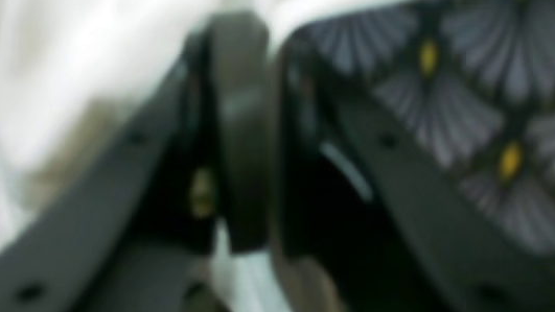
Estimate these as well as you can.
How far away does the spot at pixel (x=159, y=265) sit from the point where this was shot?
approx. 0.081 m

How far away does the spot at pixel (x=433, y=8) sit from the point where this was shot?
approx. 0.128 m

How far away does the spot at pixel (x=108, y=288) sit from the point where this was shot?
approx. 0.065 m

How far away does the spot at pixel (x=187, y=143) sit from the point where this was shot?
approx. 0.090 m

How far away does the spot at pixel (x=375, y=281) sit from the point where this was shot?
approx. 0.079 m

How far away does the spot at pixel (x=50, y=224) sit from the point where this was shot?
approx. 0.069 m

